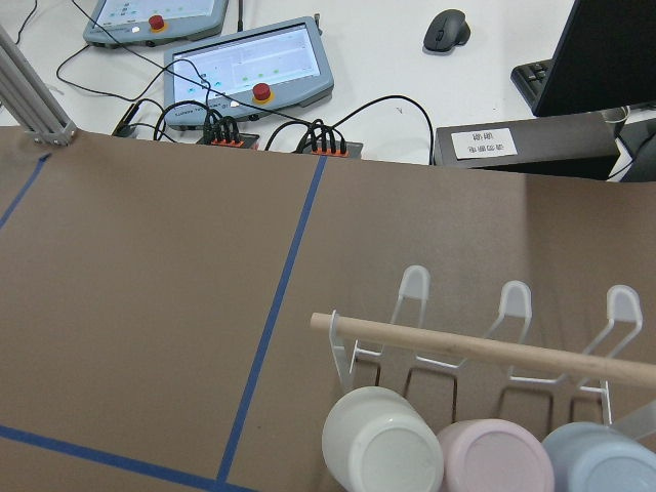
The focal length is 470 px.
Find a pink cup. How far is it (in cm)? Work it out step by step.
Position in the image: (493, 455)
Edge pixels: (444, 455), (547, 455)
Size in the image = 547 - 444 = 103 px
True size ≈ 5.7 cm
Distance = focal length × true size / size in the image = 470 × 5.7 / 103 = 26.0 cm
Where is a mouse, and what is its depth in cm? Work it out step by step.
Position in the image: (449, 31)
Edge pixels: (424, 38), (466, 23)
Size in the image = √((466 - 424)² + (38 - 23)²) = 45 px
True size ≈ 7.9 cm
Distance = focal length × true size / size in the image = 470 × 7.9 / 45 = 82.5 cm
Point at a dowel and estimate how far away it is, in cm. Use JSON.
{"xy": [629, 373], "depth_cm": 27.2}
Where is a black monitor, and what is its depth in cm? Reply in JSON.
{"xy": [602, 66], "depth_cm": 51.3}
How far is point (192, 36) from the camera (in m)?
0.95
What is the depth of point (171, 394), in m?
0.47
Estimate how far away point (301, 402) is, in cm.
45.4
